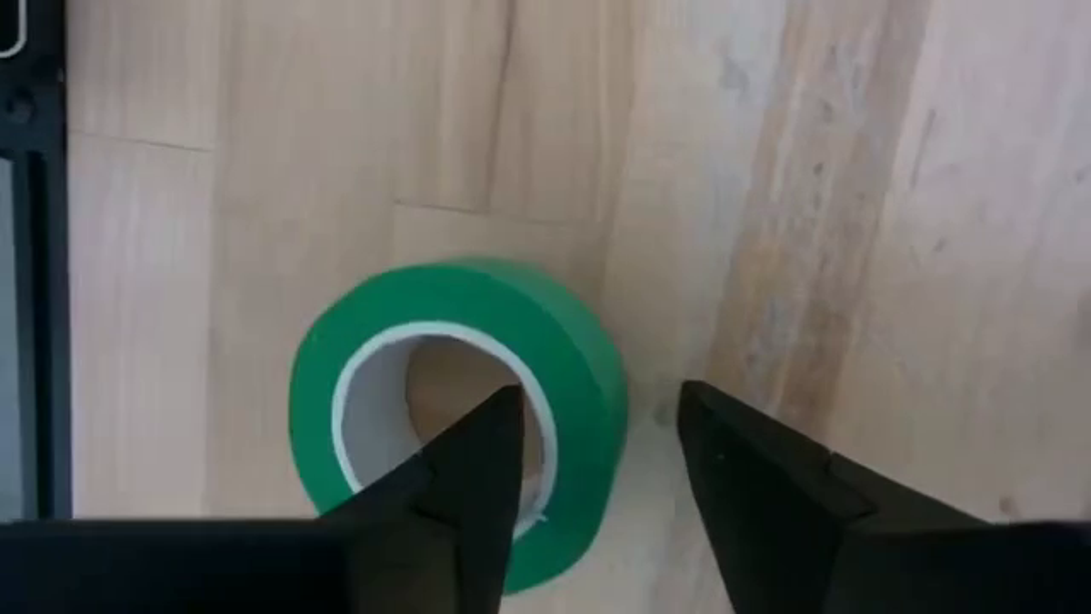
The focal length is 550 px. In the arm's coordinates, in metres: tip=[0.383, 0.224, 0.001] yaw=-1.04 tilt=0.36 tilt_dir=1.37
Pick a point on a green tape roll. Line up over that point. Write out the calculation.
Green tape roll: at (483, 301)
Going straight down, the gripper lands at: (600, 403)
Gap right in the image: about -0.012 m
Gap up in the image: about 0.023 m
Image right, in the arm's axes = (cos(yaw), sin(yaw)) = (cos(-1.04), sin(-1.04)) = (0.506, -0.862)
Image up, in the arm's axes = (-sin(yaw), cos(yaw)) = (0.862, 0.506)
Move = gap right * image right + gap up * image up = -0.012 * (0.506, -0.862) + 0.023 * (0.862, 0.506) = (0.014, 0.022) m
Goal = tip + move = (0.383, 0.224) + (0.014, 0.022) = (0.397, 0.246) m
Distance to move = sqrt(0.014^2 + 0.022^2) = 0.026 m
Lined up before the move (within 0.02 m)? 0.026 >= 0.02, so no
